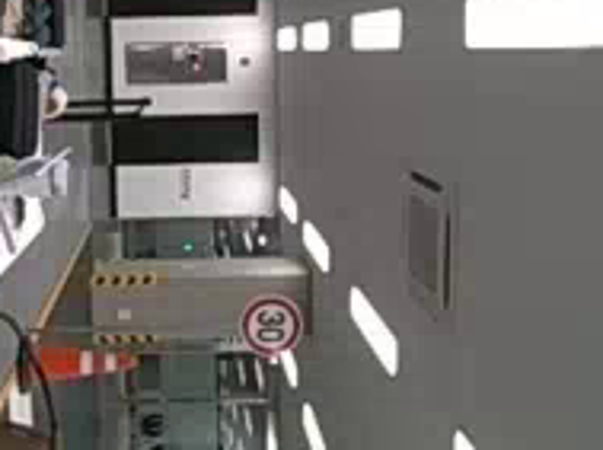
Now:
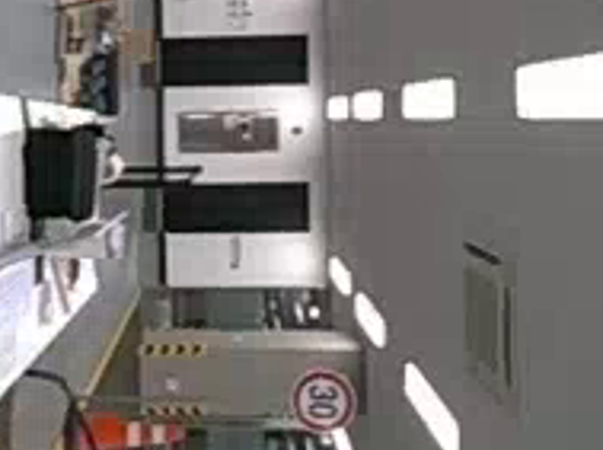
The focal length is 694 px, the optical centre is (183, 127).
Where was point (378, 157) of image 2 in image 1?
[326, 88]
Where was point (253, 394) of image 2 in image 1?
[204, 320]
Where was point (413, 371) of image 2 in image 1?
[356, 294]
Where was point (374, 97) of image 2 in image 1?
[323, 27]
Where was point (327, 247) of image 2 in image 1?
[275, 177]
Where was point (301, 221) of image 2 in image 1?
[251, 152]
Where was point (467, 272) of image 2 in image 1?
[411, 200]
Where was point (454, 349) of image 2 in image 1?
[396, 272]
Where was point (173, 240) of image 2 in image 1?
[124, 173]
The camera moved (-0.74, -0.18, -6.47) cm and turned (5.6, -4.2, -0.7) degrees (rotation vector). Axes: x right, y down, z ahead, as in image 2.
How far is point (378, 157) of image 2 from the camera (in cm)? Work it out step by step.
Match in image 1: (326, 88)
Lens distortion: small
With the camera's turn undone = (326, 88) rotated by (-5.6, 4.2, 0.7) degrees = (380, 158)
Disparity in x = 380 - 378 = 2 px, too small to triangulate
Depth by eye ≈ 682.7 cm
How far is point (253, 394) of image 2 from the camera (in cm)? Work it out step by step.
Match in image 1: (204, 320)
Lens distortion: small
With the camera's turn undone = (204, 320) rotated by (-5.6, 4.2, 0.7) degrees = (254, 397)
Disparity in y = 397 - 394 = 3 px, too small to triangulate
Depth by eye ≈ 770.8 cm
